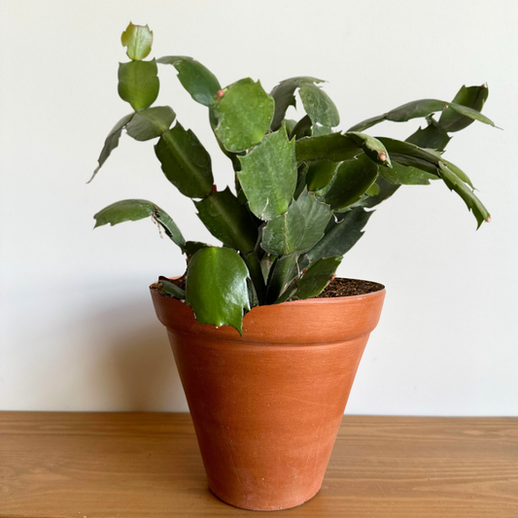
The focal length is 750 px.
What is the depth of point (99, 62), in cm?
59.8
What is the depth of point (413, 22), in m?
0.59
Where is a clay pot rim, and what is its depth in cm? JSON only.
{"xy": [295, 302], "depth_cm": 40.6}
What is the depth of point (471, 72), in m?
0.59
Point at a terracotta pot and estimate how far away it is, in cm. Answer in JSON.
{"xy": [270, 393], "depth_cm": 41.9}
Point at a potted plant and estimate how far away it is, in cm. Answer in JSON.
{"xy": [275, 260], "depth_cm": 42.2}
